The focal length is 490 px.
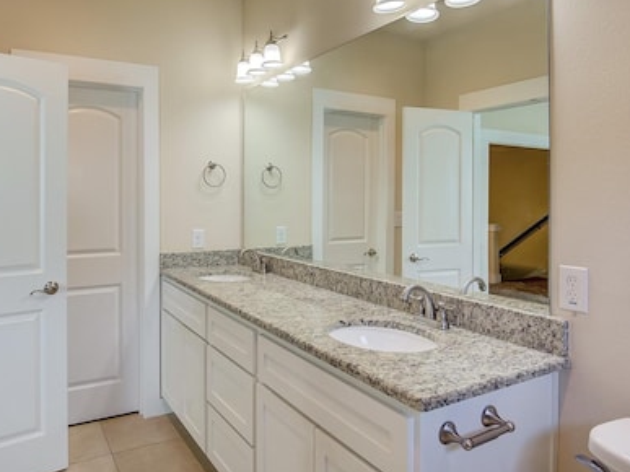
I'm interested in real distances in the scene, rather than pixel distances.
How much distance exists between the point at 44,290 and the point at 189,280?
670mm

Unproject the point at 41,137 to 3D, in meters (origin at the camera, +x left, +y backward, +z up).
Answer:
(1.24, -2.16, 0.45)

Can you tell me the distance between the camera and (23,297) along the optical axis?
2.17 metres

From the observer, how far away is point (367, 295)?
2085 millimetres

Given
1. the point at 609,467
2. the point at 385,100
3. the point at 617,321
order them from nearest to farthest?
1. the point at 609,467
2. the point at 617,321
3. the point at 385,100

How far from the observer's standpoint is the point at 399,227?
6.75ft

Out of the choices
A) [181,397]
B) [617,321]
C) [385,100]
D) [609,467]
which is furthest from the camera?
[181,397]

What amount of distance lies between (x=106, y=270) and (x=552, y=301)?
2351 mm

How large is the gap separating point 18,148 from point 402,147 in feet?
5.50

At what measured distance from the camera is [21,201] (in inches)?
83.9

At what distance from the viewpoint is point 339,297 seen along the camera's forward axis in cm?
219

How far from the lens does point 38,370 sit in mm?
2251

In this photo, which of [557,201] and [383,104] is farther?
[383,104]

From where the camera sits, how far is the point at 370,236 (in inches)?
86.9

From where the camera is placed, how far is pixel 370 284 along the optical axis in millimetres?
2072

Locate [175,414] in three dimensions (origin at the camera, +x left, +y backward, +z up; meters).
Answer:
(0.79, -2.82, -0.99)

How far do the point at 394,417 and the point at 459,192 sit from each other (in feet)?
2.96

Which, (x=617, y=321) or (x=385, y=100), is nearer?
(x=617, y=321)

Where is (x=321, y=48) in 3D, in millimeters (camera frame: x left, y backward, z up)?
(-30, -2352, 918)

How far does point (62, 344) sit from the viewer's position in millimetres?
2302

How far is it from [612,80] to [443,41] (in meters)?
0.63

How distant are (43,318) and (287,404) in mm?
1326

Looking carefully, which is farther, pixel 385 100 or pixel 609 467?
pixel 385 100
